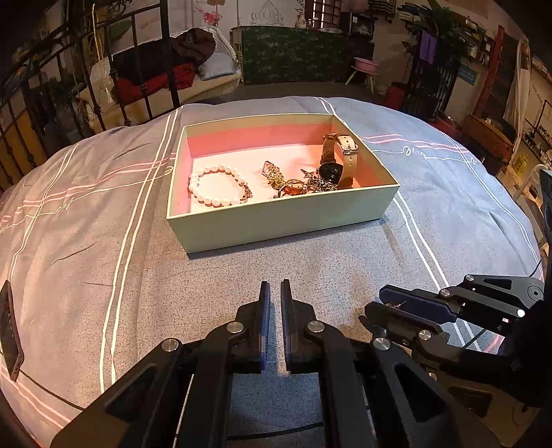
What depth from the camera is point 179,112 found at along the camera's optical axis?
0.337 meters

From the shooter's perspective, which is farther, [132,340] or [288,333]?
[132,340]

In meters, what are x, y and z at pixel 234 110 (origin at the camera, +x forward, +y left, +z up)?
(0.356, 0.081, 0.237)

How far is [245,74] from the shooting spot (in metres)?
1.806

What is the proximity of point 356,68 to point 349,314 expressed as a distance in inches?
115.42

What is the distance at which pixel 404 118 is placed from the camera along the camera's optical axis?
376mm

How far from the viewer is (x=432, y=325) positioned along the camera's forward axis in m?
0.084

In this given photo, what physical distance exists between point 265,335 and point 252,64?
2475 millimetres

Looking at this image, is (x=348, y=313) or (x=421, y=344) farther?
(x=348, y=313)

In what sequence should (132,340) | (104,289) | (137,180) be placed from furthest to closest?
(137,180) > (104,289) > (132,340)

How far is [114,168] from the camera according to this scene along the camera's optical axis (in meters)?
0.266

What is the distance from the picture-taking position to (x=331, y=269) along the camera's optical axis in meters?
0.167

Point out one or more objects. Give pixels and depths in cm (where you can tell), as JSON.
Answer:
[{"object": "beige strap", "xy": [348, 163], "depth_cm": 19.6}, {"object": "pale green box", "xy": [286, 217], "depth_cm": 16.4}, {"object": "pearl bracelet", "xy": [216, 184]}, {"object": "green patterned screen", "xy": [297, 55], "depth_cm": 177.8}, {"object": "grey bedspread", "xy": [214, 272], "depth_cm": 16.2}, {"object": "black phone", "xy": [9, 331]}]

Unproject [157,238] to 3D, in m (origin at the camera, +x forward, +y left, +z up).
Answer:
(0.183, 0.115, -0.007)

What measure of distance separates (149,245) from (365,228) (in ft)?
0.695

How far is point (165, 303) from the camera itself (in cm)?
14.4

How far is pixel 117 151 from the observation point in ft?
0.970

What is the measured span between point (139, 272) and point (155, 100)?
4.292 feet
